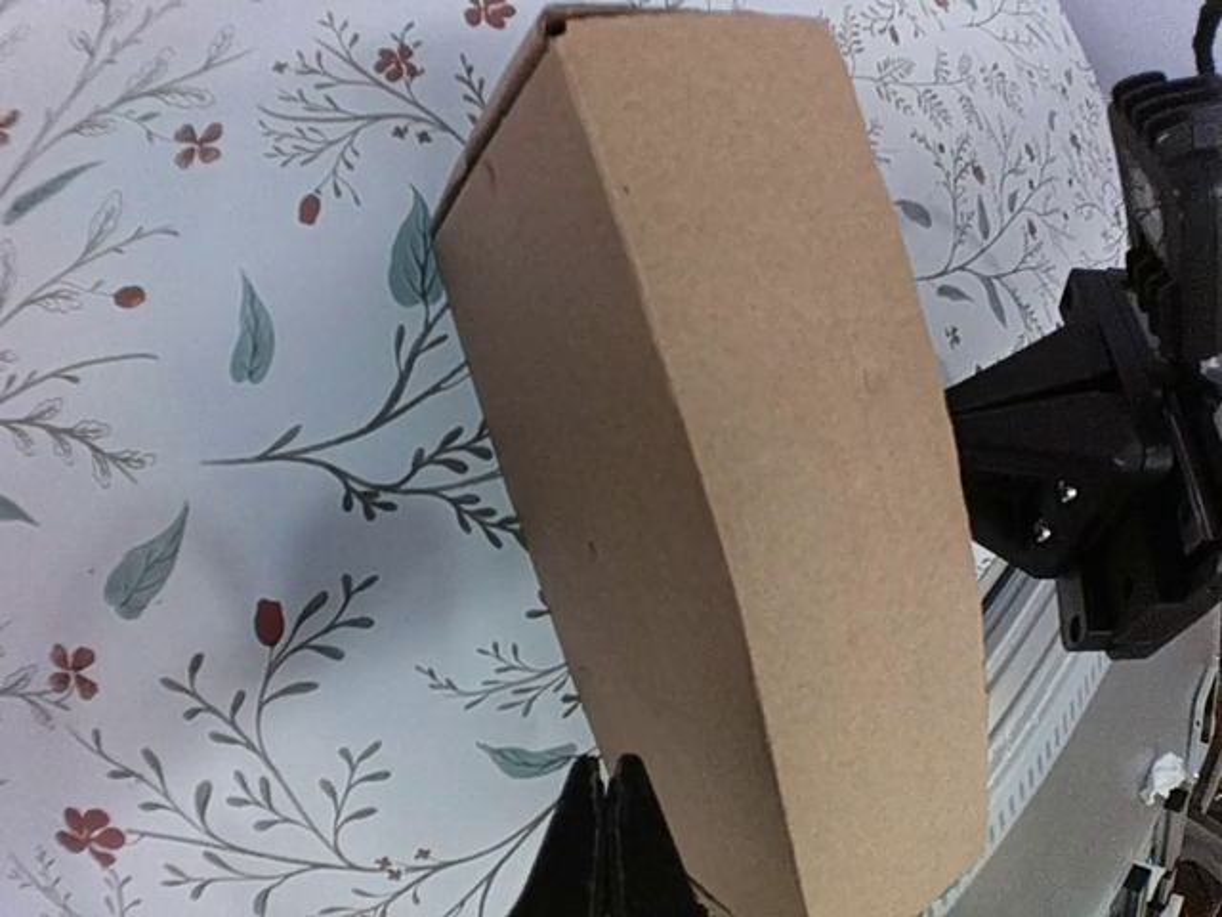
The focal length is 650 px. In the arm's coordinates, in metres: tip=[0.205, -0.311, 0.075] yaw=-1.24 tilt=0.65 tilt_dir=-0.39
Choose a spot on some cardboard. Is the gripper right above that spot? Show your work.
Cardboard: at (676, 272)
Going straight down, the gripper lands at: (477, 663)
Gap right in the image: about 0.001 m
Gap up in the image: about 0.075 m
Image right, in the arm's axes = (cos(yaw), sin(yaw)) = (cos(-1.24), sin(-1.24)) = (0.325, -0.946)
Image up, in the arm's axes = (-sin(yaw), cos(yaw)) = (0.946, 0.325)
Move = gap right * image right + gap up * image up = 0.001 * (0.325, -0.946) + 0.075 * (0.946, 0.325) = (0.071, 0.023) m
New position = tip + move = (0.205, -0.311) + (0.071, 0.023) = (0.276, -0.288) m
Distance to move = sqrt(0.071^2 + 0.023^2) = 0.075 m
Lined up (within 0.02 m)? 0.075 >= 0.02, so no
